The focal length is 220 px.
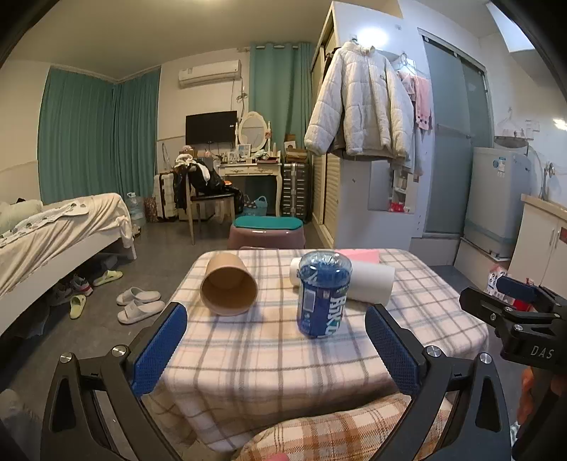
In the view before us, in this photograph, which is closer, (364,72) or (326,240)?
(364,72)

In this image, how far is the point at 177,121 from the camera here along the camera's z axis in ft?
8.385

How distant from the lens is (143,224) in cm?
258.0

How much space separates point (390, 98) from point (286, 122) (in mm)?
1826

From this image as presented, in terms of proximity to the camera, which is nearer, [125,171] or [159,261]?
[159,261]

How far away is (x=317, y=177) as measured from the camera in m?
2.304

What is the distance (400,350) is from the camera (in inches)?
2.68

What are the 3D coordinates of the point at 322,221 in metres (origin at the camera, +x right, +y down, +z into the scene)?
(0.485, -0.216, 2.191)

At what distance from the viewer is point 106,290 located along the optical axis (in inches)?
45.73

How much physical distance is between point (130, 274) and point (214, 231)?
1.092 m

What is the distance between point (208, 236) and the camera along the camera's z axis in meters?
2.172

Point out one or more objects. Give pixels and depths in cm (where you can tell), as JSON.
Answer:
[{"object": "teal seat", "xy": [269, 223], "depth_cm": 97.8}, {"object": "checked tablecloth", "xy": [269, 340], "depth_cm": 28.3}, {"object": "brown paper cup", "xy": [229, 285], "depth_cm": 39.7}, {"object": "bed", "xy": [53, 231]}, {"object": "blue plastic cup", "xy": [323, 294], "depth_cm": 26.0}, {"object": "white cup", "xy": [369, 282], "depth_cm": 32.9}]

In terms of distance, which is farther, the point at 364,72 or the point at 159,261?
the point at 159,261

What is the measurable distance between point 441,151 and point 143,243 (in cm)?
284.7

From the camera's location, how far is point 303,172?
2.372 metres

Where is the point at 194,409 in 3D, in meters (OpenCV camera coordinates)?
(-0.109, 0.224, 0.216)

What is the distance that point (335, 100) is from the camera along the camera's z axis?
0.951 meters

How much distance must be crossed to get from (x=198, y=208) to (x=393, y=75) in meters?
2.190
